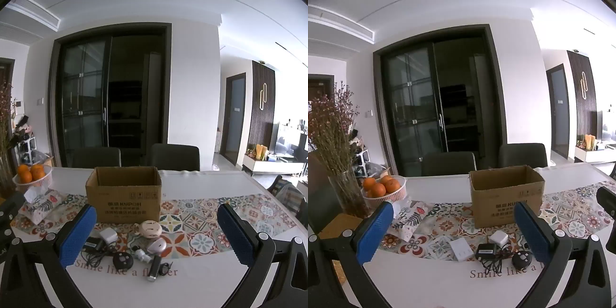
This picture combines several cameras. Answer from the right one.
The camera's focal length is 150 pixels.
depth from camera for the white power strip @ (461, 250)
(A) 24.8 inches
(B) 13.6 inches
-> B
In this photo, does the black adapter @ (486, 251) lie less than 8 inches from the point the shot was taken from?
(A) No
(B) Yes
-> A
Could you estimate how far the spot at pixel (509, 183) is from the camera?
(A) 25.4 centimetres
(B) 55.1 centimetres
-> B
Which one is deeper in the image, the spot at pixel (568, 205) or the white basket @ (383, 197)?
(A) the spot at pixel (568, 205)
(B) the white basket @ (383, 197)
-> B
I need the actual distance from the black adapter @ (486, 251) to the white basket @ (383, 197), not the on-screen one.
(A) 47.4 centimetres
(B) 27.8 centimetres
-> A
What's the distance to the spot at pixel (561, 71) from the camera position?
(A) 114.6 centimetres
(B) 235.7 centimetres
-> B
